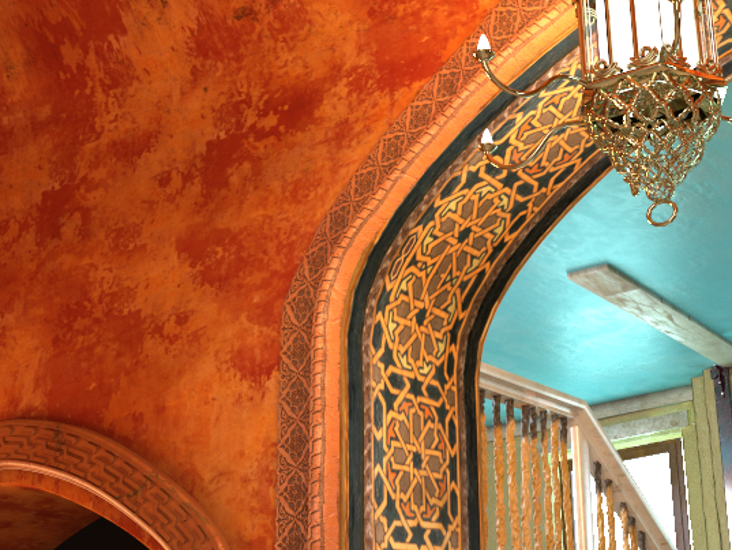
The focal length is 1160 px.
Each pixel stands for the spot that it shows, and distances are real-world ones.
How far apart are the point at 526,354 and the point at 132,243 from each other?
5.46 m

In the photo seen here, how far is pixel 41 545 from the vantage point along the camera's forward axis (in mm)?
7069

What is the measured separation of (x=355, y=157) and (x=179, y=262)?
1014 millimetres

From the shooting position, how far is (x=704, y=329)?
1033 cm

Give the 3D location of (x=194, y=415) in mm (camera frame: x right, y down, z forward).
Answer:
(-704, 626, 5716)

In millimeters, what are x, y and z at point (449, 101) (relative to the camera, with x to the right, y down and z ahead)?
(351, -774, 5355)

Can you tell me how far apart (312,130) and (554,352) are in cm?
575

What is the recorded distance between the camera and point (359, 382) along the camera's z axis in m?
5.41

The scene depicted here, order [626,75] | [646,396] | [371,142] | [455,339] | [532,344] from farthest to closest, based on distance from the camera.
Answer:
[646,396] > [532,344] > [455,339] > [371,142] > [626,75]

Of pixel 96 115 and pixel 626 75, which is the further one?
pixel 96 115

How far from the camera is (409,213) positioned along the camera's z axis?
5524 millimetres

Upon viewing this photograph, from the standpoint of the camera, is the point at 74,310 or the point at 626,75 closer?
the point at 626,75

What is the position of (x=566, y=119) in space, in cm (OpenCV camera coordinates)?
(92, -75, 563)

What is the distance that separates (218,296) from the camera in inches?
230

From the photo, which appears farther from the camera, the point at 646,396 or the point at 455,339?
the point at 646,396

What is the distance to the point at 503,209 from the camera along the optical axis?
5.90 meters

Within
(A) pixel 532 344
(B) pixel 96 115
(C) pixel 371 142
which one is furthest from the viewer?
(A) pixel 532 344

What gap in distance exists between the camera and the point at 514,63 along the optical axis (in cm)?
518

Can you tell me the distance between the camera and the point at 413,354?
5795mm

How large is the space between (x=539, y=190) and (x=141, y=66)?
2.06 meters

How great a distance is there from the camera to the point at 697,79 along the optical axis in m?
3.49

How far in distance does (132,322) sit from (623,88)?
319 cm

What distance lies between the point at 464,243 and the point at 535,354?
210 inches
